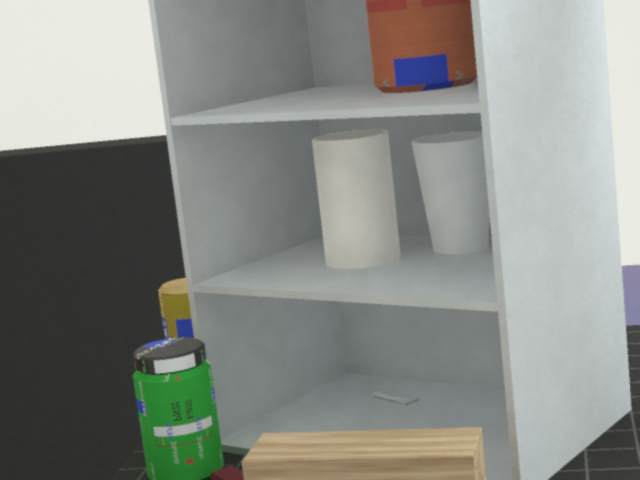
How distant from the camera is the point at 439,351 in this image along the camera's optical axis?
3.976 feet

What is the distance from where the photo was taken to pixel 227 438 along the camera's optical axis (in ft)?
3.709

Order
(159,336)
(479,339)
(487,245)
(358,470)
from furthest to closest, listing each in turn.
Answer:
(159,336) → (479,339) → (487,245) → (358,470)

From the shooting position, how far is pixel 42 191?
110.64 inches

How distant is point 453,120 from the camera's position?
1146 mm

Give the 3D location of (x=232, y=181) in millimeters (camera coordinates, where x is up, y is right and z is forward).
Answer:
(53, -79, 1134)

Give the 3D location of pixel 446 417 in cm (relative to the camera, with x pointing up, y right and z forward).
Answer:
(-15.9, 11.3, 112.0)

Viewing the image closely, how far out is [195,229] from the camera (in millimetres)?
1095

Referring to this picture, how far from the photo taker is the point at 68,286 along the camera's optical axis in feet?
9.342

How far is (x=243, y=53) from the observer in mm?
1142

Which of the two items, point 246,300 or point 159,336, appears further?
point 159,336

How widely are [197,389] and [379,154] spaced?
25.2cm

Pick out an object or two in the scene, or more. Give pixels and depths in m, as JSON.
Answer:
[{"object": "cup", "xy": [454, 190], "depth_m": 1.077}, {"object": "mug", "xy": [356, 198], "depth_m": 1.071}]

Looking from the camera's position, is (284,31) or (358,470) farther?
(284,31)

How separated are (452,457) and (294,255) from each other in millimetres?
350

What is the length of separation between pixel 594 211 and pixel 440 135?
0.168m

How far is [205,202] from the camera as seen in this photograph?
1.105 m

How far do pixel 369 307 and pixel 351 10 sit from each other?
0.292 m
